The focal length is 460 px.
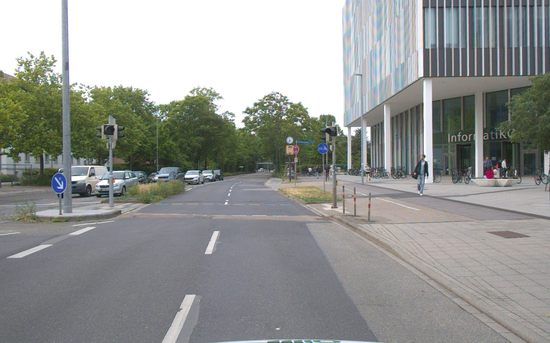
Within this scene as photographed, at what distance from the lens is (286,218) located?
49.2ft

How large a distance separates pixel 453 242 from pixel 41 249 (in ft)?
26.6

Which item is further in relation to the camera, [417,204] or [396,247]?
[417,204]

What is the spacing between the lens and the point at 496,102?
52.1 m

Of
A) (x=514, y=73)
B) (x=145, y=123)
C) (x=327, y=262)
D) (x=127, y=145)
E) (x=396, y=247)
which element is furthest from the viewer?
(x=145, y=123)

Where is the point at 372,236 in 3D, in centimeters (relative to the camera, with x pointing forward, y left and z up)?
(1043, -211, -146)

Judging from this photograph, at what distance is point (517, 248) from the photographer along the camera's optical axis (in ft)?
27.0

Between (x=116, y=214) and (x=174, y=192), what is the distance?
1267 cm

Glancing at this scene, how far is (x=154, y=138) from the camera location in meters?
73.4

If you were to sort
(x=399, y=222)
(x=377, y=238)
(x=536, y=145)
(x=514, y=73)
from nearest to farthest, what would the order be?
(x=377, y=238) < (x=399, y=222) < (x=536, y=145) < (x=514, y=73)

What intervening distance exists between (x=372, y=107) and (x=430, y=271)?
50.6 meters

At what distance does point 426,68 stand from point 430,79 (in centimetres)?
93

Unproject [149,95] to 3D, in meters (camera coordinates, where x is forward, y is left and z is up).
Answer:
(77.38, 21.83, 11.65)

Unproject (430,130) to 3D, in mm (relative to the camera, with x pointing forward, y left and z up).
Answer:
(37306, -12153, 2932)

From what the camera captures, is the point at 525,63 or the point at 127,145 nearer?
the point at 525,63

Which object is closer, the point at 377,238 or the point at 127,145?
the point at 377,238

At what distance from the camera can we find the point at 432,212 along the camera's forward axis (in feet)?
48.0

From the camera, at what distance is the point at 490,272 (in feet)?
22.1

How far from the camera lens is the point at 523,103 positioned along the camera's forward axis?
21.1m

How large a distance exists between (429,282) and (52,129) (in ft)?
147

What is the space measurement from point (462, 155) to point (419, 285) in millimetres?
44991

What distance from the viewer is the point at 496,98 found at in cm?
4943

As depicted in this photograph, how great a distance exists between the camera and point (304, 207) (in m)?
19.4
